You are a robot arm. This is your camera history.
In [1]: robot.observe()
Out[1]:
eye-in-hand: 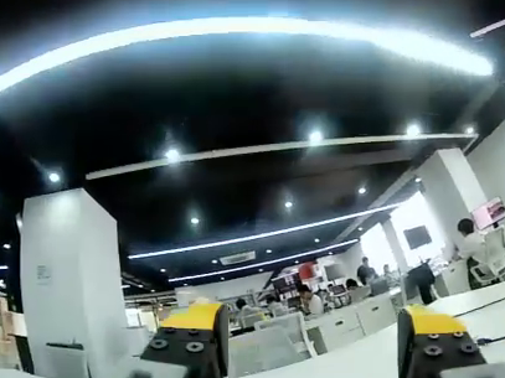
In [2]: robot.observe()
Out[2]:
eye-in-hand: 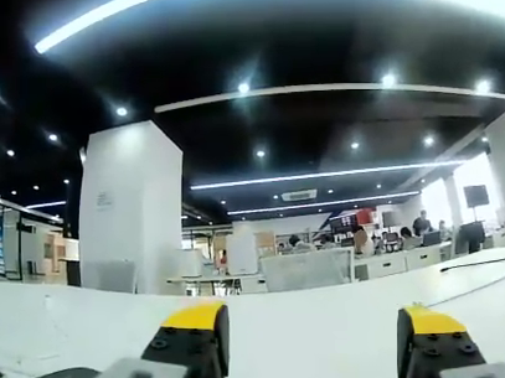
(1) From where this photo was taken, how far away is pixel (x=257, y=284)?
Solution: 231cm
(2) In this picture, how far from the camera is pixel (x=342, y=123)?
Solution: 388cm
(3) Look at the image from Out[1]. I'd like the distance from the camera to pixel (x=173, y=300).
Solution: 548cm
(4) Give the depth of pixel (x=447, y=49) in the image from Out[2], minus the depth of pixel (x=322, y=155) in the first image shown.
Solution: -158cm
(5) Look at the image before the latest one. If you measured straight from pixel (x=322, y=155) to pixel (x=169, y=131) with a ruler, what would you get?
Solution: 216cm
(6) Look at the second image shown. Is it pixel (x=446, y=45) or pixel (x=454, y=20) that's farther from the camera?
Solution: pixel (x=446, y=45)
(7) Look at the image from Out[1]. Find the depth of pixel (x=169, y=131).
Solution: 277cm
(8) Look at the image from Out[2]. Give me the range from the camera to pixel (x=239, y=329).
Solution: 51cm
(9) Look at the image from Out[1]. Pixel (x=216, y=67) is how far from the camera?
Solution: 216cm
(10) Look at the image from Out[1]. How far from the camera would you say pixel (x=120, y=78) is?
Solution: 201cm
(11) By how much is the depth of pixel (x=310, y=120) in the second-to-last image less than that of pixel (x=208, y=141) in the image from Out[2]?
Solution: 139cm
